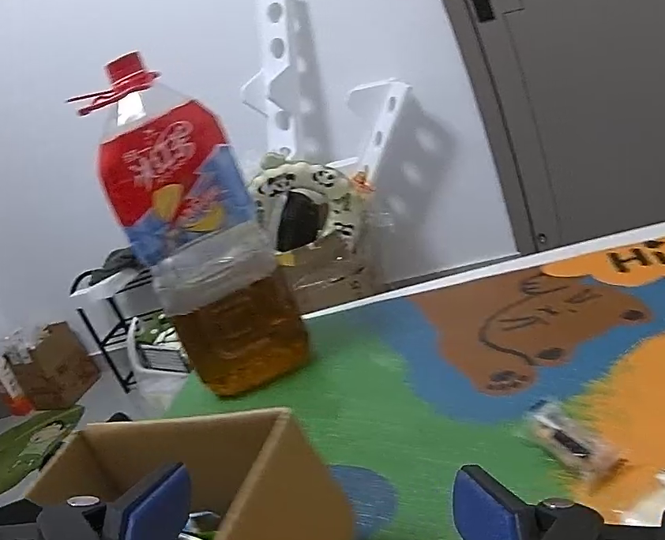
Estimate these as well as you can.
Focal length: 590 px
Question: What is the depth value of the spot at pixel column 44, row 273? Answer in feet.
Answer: 7.8

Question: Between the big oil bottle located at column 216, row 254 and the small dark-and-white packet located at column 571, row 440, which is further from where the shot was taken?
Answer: big oil bottle

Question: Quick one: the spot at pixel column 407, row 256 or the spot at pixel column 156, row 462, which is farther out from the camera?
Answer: spot at pixel column 407, row 256

